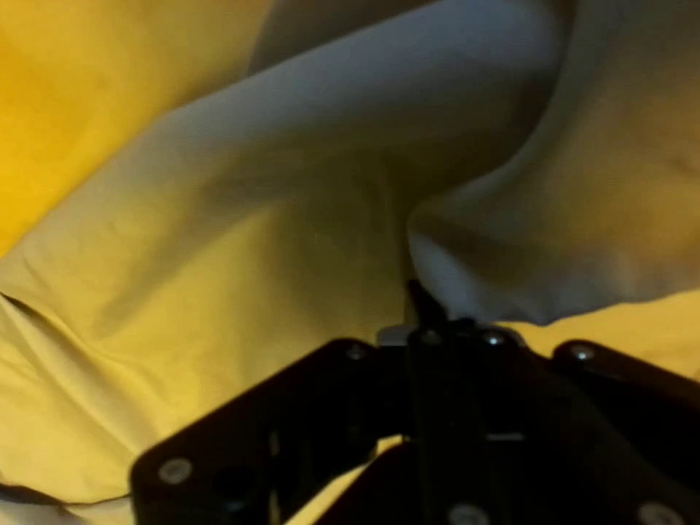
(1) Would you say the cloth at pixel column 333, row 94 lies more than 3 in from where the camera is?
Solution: Yes.
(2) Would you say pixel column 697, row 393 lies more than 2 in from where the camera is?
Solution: Yes.
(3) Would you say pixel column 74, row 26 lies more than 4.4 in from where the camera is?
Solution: Yes.
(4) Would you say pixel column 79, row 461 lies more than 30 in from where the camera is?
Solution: No.
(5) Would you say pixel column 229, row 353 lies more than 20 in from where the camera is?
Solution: No.
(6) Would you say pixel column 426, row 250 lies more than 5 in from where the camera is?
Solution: Yes.
